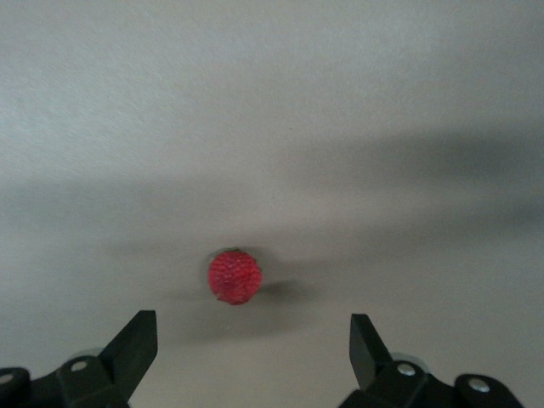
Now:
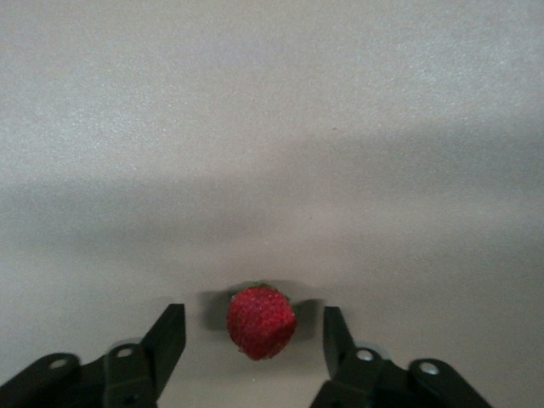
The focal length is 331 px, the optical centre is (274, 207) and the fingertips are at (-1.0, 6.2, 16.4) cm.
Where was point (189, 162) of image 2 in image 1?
[177, 154]
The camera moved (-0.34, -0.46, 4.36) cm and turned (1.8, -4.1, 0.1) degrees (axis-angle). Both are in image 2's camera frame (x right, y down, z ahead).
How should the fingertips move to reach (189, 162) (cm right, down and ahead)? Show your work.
Match in image 1: (177, 154)
Lens distortion: small
Without the rotation = (177, 154) rotated by (-1.8, 4.1, -0.1) degrees = (203, 166)
Disparity in x = 203 - 189 = 14 px
Pixels from centre = 203 - 274 = -71 px
Depth = (focal length × move right - pixels from centre × move ahead) / disparity = (331 × (-0.34) - (-71) × 4.36) / 14 = (-112.54 - (-309.56)) / 14 = 197.02 / 14 = 14.1 cm
Right of the camera = (x - centre x) × depth / focal length = (189 - 274) × 14.1 / 331 = -3.6 cm
Down from the camera = (y - centre y) × depth / focal length = (162 - 207) × 14.1 / 331 = -1.9 cm
From the fingertips = (right, down, depth) - fingertips = (-3.6, -1.9, 14.1) - (-1.0, 6.2, 16.4) = (-2.6, -8.1, -2.3) cm
Between the fingers? no
